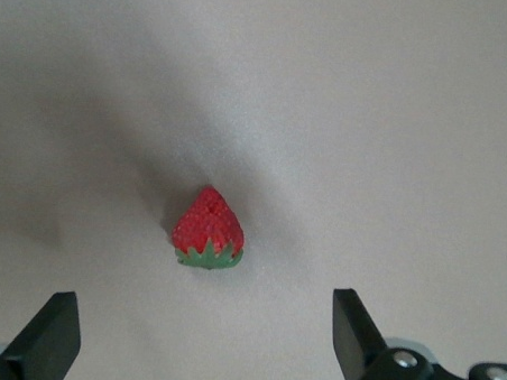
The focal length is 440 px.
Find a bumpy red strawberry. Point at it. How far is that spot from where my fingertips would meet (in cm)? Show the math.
Where the fingertips would meet: pixel (206, 307), depth ≈ 16.4 cm
Bumpy red strawberry: pixel (208, 238), depth ≈ 17.7 cm
Forward = object depth − fingertip depth = 17.7 − 16.4 = 1.3 cm
Right of the fingertips ≈ 0.0 cm
Down from the fingertips ≈ -2.4 cm
Total distance = √(forward² + right² + down²) = √(1.3² + 0.0² + (-2.4)²) = 2.7 cm
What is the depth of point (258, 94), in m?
0.204
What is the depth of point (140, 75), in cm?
19.2
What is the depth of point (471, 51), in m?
0.226
